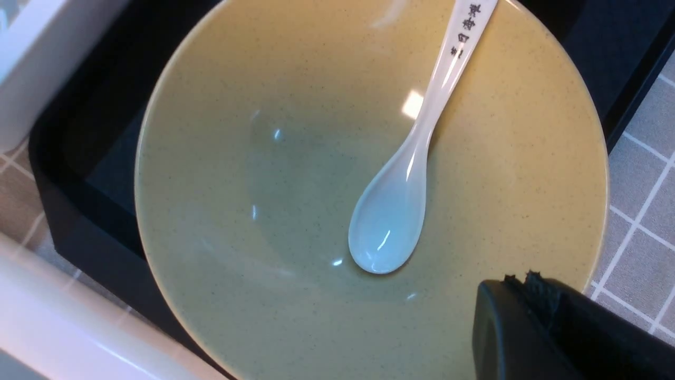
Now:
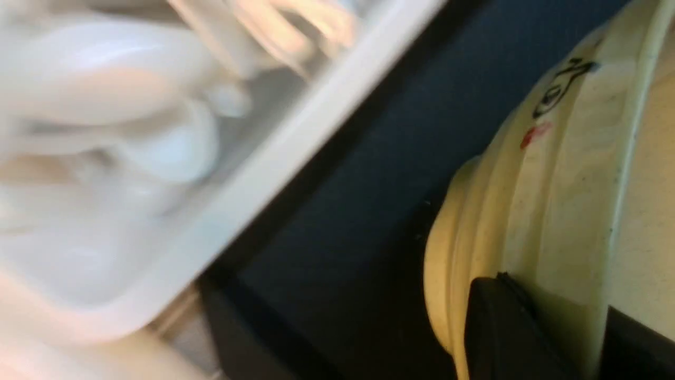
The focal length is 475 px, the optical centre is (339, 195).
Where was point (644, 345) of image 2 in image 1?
on the gripper
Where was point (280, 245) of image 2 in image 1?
[118, 148]
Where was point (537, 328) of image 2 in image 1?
on the gripper
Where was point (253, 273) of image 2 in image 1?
[97, 175]
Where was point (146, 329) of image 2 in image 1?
[9, 236]
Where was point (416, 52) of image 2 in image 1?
out of view
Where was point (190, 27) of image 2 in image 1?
out of view
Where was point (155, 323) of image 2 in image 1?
[16, 230]
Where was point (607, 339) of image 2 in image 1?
on the gripper
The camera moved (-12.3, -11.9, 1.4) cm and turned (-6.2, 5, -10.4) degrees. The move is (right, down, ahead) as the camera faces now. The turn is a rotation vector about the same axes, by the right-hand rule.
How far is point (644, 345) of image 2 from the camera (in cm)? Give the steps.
Same point in image 1: it moves with the camera, so can't triangulate
Depth ~ 8.2 cm
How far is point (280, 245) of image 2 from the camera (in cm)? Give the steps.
Same point in image 1: (118, 148)
Lens distortion: small
Corrected for the turn = (118, 148) rotated by (6.2, -5, 10.4) degrees = (78, 46)
Parallax in x = 78 - 280 = -202 px
Pixels from centre = 78 - 339 = -261 px
Depth = (focal length * move right - pixels from centre * move ahead) / parallax = (475 * (-12.3) - (-261) * 1.4) / (-202) = (-5842.5 - (-365.4)) / (-202) = -5477.1 / (-202) = 27.1 cm
